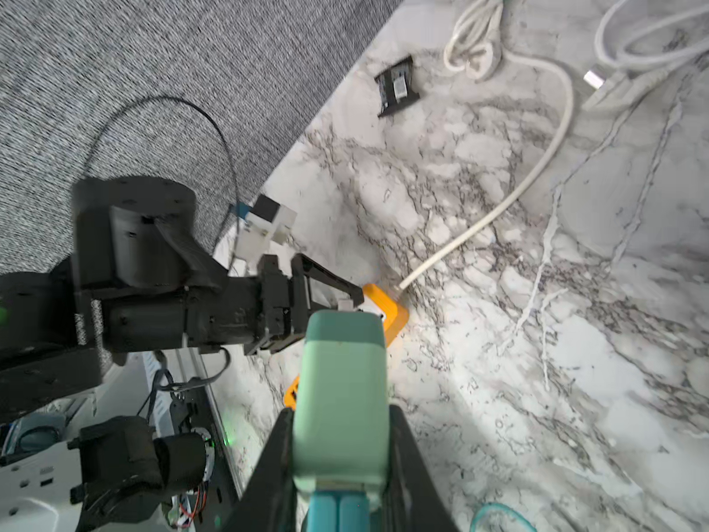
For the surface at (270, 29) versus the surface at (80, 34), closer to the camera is the surface at (80, 34).
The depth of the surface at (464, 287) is 30.2 centimeters.
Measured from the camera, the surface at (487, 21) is 35.1 centimeters away.
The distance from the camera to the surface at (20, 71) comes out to 31.6 centimeters.
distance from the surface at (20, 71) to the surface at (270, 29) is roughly 31.1 centimeters
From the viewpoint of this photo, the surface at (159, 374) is 46.3 centimeters away.
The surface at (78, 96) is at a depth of 35.7 centimeters.
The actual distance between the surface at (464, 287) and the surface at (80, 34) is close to 51.1 centimeters.
